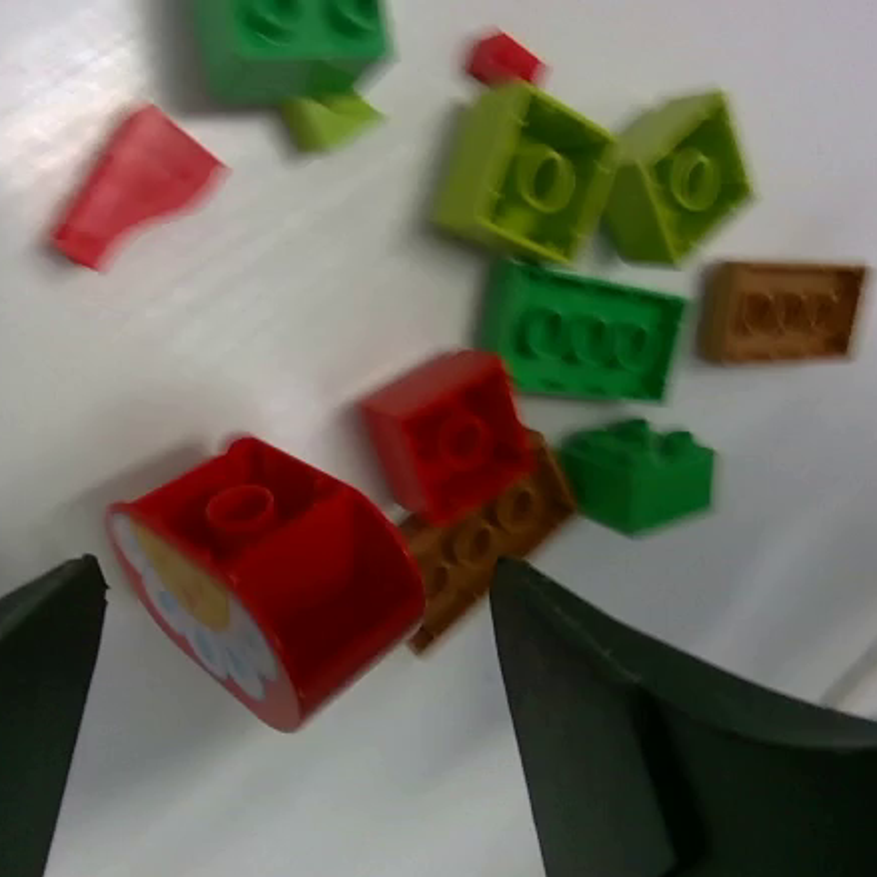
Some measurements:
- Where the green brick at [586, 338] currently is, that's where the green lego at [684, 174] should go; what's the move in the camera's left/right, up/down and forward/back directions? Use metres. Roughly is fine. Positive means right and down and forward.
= (-0.02, 0.04, 0.02)
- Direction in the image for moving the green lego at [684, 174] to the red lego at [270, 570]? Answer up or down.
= down
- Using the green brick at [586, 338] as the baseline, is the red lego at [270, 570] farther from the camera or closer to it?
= closer
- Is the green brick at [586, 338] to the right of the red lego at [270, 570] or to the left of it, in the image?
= right
